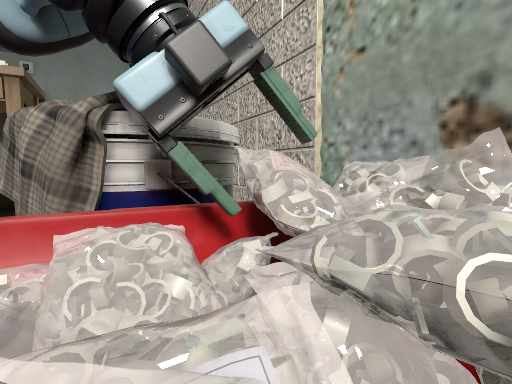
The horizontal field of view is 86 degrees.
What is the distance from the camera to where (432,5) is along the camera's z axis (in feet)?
0.948

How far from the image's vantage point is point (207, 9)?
867 mm

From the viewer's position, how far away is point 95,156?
0.937 ft

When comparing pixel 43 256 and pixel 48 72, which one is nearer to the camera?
pixel 43 256

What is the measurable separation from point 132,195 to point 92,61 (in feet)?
8.318

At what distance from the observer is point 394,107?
332 millimetres

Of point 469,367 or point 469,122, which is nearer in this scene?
point 469,367

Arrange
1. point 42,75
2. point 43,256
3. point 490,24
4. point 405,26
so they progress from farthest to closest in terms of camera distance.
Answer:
point 42,75 → point 405,26 → point 490,24 → point 43,256

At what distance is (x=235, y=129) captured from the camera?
0.407 m

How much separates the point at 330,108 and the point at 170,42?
301 mm

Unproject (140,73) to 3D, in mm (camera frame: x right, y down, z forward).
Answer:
(-81, -83, 193)

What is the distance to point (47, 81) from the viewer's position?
2135 millimetres

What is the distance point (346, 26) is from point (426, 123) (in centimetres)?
19.2

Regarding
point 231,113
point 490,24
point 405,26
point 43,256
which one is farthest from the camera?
point 231,113

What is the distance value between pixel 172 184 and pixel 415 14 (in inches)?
12.91

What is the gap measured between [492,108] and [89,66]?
2.721 m

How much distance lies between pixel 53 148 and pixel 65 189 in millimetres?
40

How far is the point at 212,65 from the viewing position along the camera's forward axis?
188mm

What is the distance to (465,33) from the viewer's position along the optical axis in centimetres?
26.4

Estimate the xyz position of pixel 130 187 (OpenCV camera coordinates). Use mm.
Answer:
(-138, -5, 304)

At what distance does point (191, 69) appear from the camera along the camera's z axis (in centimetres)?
18.4

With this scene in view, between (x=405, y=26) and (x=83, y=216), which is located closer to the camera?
(x=83, y=216)

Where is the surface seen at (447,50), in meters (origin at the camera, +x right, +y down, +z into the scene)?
(0.193, -0.143, 0.278)
